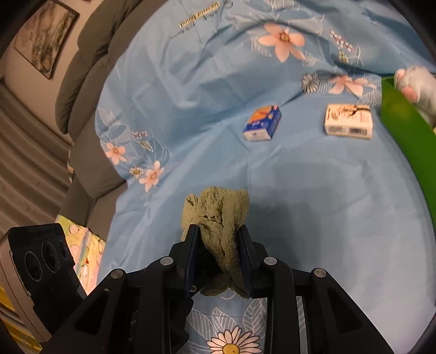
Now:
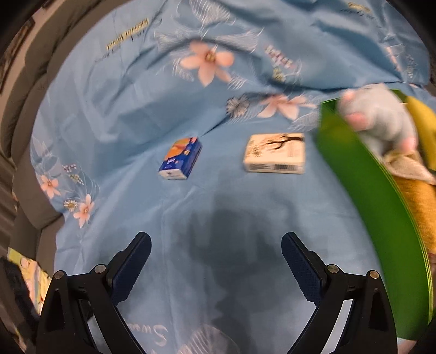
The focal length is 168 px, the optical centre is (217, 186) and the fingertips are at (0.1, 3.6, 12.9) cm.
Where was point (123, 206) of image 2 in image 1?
[201, 166]
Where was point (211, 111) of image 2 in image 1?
[287, 85]
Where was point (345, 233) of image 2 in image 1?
[407, 191]
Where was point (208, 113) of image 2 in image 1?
[285, 86]
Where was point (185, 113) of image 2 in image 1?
[264, 85]
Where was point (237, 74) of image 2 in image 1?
[309, 53]
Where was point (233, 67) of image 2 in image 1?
[305, 47]
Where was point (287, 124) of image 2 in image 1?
[355, 99]
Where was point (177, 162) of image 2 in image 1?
[262, 124]
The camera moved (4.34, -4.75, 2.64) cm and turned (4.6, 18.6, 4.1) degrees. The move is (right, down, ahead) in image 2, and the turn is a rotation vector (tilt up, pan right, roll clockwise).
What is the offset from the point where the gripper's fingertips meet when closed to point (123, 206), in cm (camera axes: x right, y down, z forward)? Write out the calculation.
Same point in image 1: (201, 166)
Lens distortion: too large to triangulate
Estimated depth ≈ 30.2 cm
Right of the camera ≈ -19.1 cm
Down from the camera ≈ 4.0 cm
From the fingertips = (right, down, depth) - fingertips = (-19.1, 4.0, 30.2) - (0.1, 3.6, 12.9) = (-19.2, 0.4, 17.3) cm
If I closed now, would that point be between the fingertips? no
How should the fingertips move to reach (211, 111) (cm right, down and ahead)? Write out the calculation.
Same point in image 1: (287, 85)
Lens distortion: too large to triangulate
Estimated depth ≈ 29.1 cm
Right of the camera ≈ -1.1 cm
Down from the camera ≈ -13.8 cm
From the fingertips = (right, down, depth) - fingertips = (-1.1, -13.8, 29.1) - (0.1, 3.6, 12.9) = (-1.2, -17.4, 16.2) cm
If I closed now, would that point be between the fingertips? no
